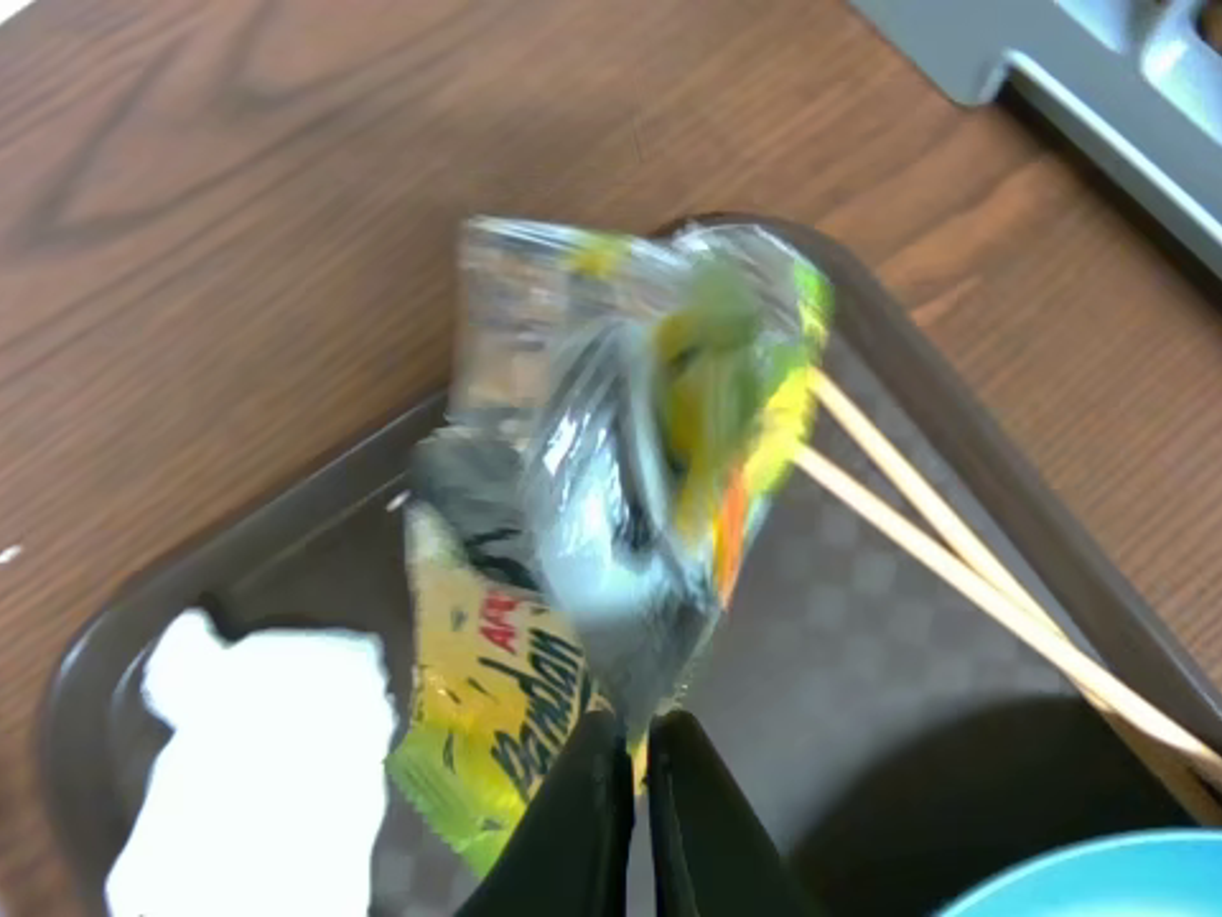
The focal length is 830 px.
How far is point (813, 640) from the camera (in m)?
0.24
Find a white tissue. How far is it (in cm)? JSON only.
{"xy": [266, 798], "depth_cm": 23.3}
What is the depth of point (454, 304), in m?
0.29
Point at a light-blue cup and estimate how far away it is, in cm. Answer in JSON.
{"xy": [1167, 874], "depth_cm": 19.2}
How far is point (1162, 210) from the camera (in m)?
0.24
